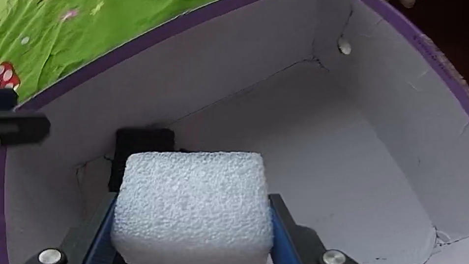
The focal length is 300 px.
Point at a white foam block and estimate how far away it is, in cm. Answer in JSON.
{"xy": [195, 214], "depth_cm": 10.4}
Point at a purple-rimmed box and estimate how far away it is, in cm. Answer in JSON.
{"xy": [381, 151], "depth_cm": 23.7}
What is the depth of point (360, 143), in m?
0.248
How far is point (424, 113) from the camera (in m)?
0.173
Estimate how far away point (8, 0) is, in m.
0.374
